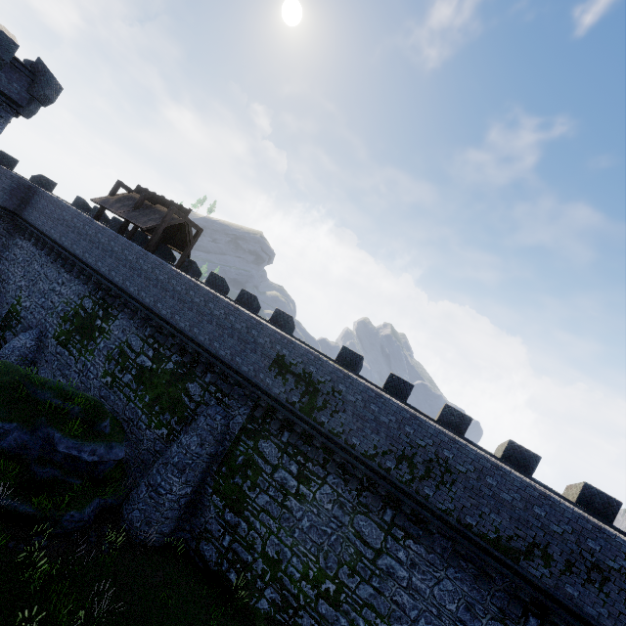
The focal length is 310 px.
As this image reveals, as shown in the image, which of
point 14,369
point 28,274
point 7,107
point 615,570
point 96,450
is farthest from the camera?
point 28,274

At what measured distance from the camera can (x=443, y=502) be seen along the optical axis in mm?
10945

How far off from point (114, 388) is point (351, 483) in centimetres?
1369

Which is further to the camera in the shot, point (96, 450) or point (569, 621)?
point (96, 450)

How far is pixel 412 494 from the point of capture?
1123 centimetres

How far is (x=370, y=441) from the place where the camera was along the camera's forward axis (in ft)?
39.9

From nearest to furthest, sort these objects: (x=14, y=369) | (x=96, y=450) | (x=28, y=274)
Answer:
(x=96, y=450) < (x=14, y=369) < (x=28, y=274)

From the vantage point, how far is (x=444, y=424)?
15289mm

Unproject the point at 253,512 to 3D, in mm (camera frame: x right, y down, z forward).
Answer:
(-2524, 8491, 13352)

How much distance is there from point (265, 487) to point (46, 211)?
967 inches

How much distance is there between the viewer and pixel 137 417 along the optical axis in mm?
16391

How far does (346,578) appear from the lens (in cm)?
1170

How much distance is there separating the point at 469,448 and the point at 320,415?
18.4ft

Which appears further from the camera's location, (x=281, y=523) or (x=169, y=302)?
(x=169, y=302)

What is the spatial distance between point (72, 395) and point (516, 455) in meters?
20.1

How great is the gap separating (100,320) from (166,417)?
26.1 feet

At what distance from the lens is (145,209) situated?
2133 cm

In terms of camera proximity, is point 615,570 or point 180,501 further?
point 180,501

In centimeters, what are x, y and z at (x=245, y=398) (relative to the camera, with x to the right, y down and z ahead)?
(-318, 400, 1464)

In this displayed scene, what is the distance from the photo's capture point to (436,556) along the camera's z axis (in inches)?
434

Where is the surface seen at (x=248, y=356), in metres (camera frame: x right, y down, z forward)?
(-3.01, 2.04, 14.70)

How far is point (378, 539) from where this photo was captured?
461 inches

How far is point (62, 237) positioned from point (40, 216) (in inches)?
139
